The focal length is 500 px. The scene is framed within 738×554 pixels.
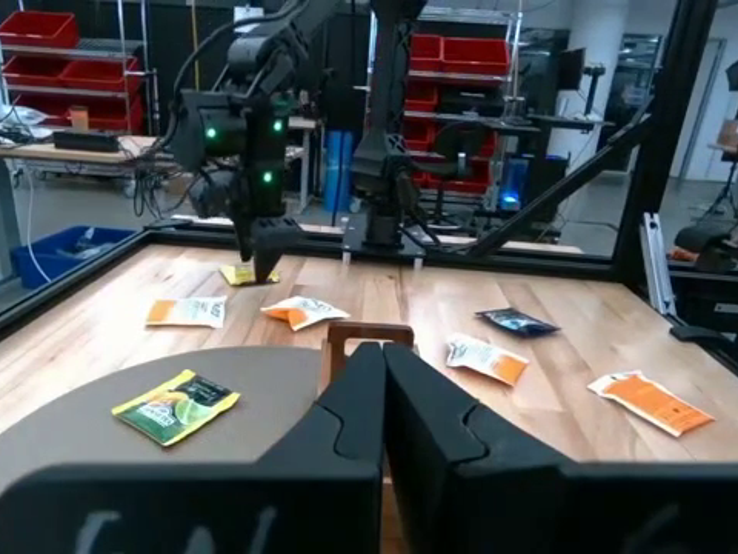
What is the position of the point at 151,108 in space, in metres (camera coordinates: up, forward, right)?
(1.576, 4.527, -2.038)

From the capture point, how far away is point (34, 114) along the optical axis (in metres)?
2.54

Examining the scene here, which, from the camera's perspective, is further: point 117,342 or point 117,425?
point 117,342

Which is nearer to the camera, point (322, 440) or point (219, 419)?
point (322, 440)

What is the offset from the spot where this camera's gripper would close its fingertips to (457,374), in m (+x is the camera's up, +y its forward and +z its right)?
(-0.072, 0.363, 0.079)

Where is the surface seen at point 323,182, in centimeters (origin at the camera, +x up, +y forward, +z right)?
(82.8, 435.9, -40.5)

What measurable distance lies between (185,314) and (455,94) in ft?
13.87

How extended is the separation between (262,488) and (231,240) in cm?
76.1

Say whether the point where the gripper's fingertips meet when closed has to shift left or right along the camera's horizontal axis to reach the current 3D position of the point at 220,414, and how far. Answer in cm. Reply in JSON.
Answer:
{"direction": "left", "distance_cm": 12.0}

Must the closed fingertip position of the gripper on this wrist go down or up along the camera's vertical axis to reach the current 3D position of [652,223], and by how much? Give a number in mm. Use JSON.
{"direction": "up", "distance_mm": 95}

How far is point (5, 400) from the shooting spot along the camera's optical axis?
1.218 ft

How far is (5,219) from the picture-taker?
100.09 inches

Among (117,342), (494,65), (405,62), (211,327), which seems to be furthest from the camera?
(494,65)

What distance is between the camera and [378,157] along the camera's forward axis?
0.69 meters

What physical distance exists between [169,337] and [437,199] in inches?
151.75

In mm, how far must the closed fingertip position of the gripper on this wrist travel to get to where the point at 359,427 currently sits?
43

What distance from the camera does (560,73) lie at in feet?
13.02

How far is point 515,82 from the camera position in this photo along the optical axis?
4.25m

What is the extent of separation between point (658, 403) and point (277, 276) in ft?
1.49

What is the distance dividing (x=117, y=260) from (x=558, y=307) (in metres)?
0.60

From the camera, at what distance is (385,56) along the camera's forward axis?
2.191 ft

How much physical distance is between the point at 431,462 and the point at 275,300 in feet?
1.79

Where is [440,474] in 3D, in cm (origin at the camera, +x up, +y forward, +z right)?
(-2.5, 6.3, 0.9)

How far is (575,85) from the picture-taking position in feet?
12.89

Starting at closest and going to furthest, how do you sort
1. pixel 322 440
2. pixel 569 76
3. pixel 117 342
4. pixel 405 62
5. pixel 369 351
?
pixel 322 440 < pixel 369 351 < pixel 117 342 < pixel 405 62 < pixel 569 76

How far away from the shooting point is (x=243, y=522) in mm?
34
